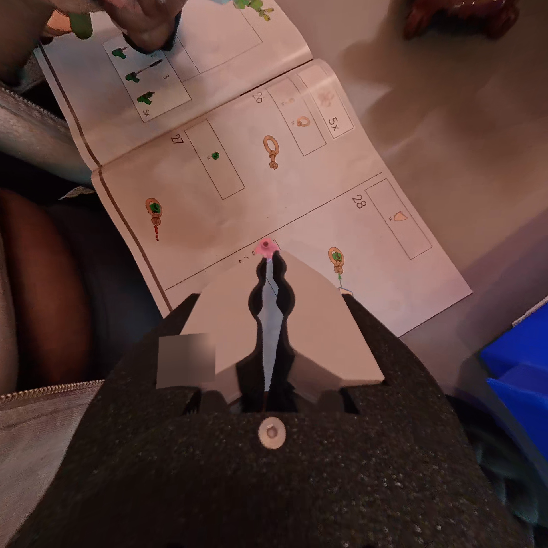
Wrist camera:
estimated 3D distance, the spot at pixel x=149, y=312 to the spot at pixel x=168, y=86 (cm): 17.1
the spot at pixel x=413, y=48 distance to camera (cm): 16.8
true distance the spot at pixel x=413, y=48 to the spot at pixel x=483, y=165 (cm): 10.1
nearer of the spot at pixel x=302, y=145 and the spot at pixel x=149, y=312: spot at pixel x=302, y=145
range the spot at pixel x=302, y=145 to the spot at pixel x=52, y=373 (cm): 22.4
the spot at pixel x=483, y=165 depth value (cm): 15.5
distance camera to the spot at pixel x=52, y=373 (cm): 14.8
